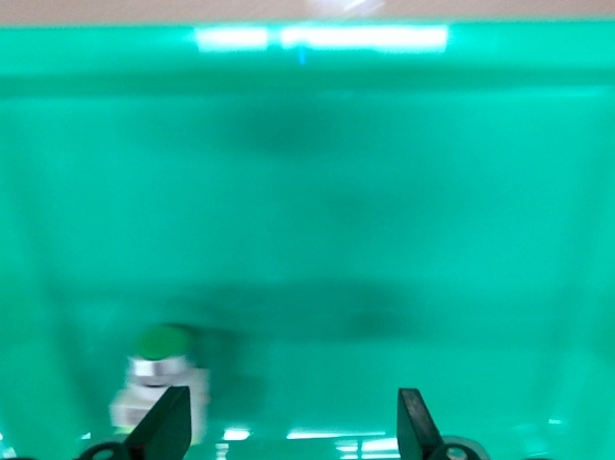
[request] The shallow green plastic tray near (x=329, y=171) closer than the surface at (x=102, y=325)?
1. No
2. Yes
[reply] 2.
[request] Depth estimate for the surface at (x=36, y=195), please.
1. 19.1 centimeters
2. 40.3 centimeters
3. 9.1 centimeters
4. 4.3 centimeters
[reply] 1.
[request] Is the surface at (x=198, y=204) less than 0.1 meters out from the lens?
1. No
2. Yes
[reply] 1.
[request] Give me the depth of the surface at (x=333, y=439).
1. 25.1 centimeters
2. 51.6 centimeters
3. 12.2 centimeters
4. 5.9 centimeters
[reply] 1.
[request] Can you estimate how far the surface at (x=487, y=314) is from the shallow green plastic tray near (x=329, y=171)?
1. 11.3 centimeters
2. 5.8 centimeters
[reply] 1.
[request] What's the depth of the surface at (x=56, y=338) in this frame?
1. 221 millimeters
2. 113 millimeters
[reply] 1.
